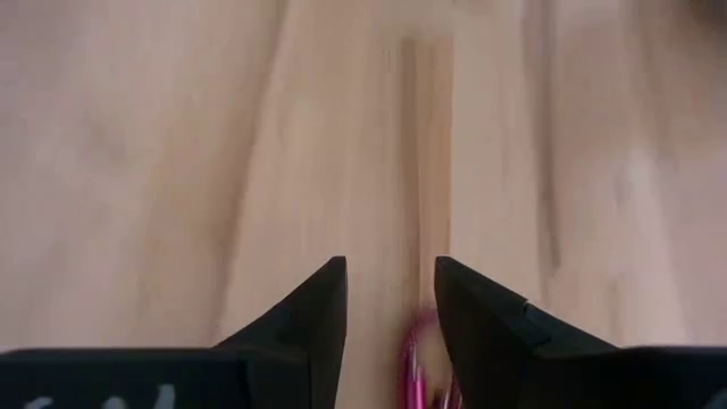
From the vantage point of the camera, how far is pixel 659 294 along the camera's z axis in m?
0.173

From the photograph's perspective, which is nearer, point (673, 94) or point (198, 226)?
point (198, 226)

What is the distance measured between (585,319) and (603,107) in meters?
0.120

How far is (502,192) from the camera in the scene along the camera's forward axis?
0.591 feet

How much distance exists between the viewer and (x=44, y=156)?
0.518 ft

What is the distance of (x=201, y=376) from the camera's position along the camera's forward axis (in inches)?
1.34

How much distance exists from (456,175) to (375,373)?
9.8cm

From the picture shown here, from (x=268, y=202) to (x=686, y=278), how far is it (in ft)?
0.672

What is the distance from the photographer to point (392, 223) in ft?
0.551

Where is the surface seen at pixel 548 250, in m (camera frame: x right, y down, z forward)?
(0.089, 0.021, 0.173)

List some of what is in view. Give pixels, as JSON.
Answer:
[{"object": "maroon cable", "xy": [416, 366]}]

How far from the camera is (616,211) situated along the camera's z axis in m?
0.185

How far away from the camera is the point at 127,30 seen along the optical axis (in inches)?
7.24

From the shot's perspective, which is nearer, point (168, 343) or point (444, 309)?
point (444, 309)

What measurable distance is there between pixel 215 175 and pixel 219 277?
4.6 centimetres

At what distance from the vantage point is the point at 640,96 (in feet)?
0.694

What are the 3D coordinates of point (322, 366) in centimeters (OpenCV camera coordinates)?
(-0.7, 2.9, 6.6)

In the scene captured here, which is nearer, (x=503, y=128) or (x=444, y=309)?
(x=444, y=309)
